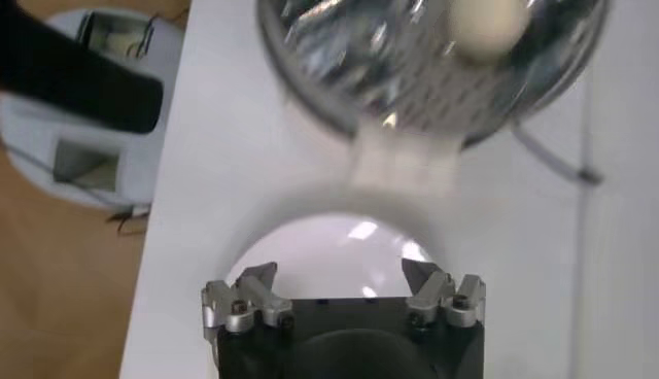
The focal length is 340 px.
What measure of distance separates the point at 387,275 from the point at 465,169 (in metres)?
0.189

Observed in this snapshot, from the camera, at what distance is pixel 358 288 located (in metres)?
0.449

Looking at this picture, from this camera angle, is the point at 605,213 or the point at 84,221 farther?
the point at 84,221

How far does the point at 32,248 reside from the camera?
111.7cm

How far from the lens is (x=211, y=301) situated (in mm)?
164

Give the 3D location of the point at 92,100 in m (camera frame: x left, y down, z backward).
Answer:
(0.573, -0.228, -0.803)

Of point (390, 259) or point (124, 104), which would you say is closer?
point (390, 259)

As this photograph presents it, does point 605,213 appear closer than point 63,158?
Yes

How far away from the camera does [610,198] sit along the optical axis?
1.620 ft

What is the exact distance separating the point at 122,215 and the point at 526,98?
3.576 feet

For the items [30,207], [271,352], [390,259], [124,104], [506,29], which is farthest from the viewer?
[30,207]

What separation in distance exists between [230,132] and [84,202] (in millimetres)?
747

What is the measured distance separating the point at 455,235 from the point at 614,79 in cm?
34.8

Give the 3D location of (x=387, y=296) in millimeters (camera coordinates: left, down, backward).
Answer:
(-74, 133, -451)

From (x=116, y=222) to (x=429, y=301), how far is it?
4.091 ft

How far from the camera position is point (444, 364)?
0.423ft

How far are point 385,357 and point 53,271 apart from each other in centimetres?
138.6

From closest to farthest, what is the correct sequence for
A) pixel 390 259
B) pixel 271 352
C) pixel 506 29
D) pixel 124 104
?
pixel 271 352
pixel 506 29
pixel 390 259
pixel 124 104

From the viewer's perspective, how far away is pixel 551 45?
0.305m

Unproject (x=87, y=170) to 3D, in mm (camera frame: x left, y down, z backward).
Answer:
(743, -76, -1019)

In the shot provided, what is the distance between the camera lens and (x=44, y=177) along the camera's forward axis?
0.921 metres

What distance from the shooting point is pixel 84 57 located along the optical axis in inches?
30.35

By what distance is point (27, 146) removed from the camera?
0.913m
